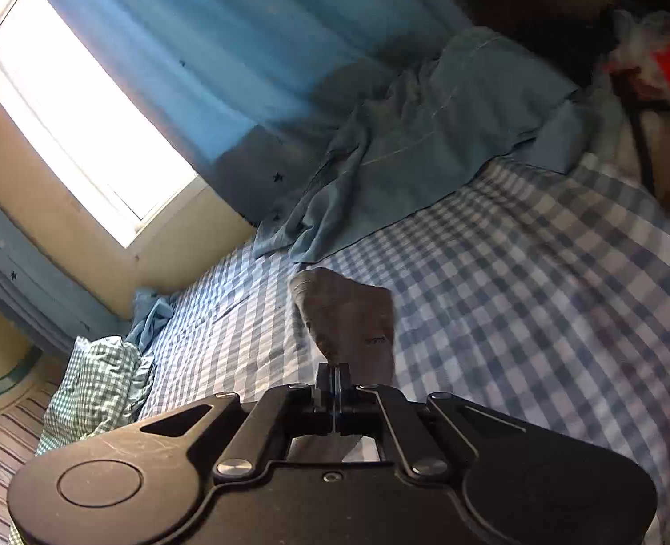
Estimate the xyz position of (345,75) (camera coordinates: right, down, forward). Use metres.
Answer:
(0.030, -0.579, 0.856)

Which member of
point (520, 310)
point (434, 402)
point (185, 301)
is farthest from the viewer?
point (185, 301)

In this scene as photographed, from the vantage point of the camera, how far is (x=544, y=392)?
0.266m

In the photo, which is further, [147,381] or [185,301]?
[185,301]

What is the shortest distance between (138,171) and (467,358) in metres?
1.243

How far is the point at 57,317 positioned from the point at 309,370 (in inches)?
49.91

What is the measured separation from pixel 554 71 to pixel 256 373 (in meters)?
0.814

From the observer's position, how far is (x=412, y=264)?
0.525 m

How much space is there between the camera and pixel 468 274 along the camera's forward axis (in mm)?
439

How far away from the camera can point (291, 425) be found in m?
0.089

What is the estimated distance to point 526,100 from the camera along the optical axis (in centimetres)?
52.1

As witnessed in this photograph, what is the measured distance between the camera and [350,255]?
0.651m

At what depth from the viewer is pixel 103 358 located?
2.469 ft

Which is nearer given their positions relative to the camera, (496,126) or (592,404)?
(592,404)

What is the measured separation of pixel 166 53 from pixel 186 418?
1.101 meters

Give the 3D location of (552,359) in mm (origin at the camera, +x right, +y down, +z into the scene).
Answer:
(227, 87, 283)

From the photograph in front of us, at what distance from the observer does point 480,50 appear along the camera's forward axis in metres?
0.557

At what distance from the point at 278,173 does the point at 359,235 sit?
0.481 metres

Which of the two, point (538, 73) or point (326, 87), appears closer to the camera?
point (538, 73)

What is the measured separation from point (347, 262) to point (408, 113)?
0.451 m

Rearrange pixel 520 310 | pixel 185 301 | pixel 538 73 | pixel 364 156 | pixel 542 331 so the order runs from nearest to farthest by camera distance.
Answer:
pixel 542 331 → pixel 520 310 → pixel 538 73 → pixel 364 156 → pixel 185 301

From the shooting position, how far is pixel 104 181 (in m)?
1.061

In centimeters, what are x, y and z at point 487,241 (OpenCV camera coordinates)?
(22.6, -4.8, 45.6)
